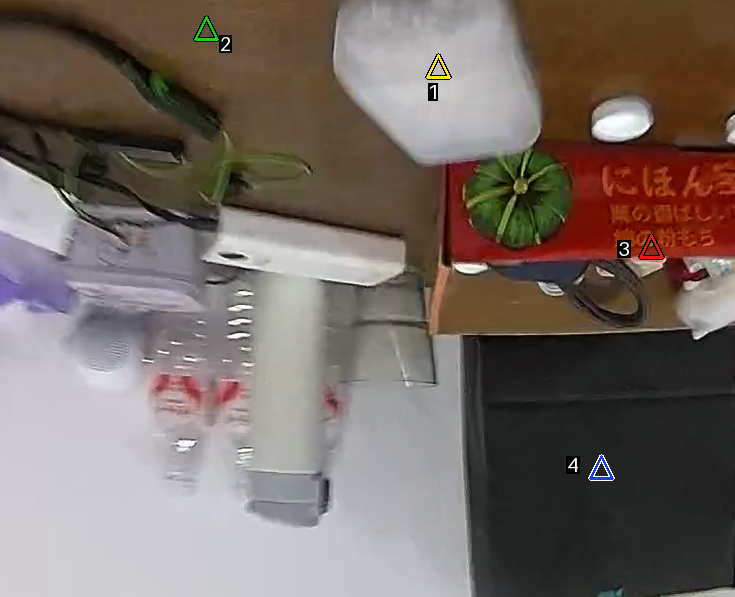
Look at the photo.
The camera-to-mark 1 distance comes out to 249 mm.
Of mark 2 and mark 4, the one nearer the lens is mark 2.
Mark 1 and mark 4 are 477 mm apart.
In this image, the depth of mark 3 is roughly 362 mm.
